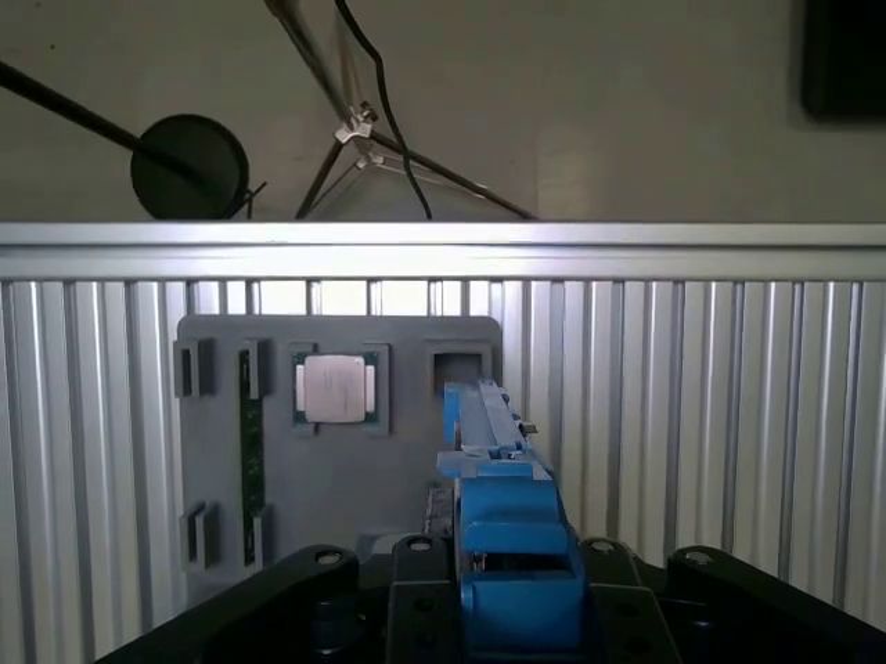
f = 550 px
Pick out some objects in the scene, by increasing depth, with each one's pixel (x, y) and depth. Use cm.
gray plastic tray: [262, 484], 35.0 cm
metal tripod stand: [377, 150], 107.5 cm
black round stand base: [216, 188], 109.0 cm

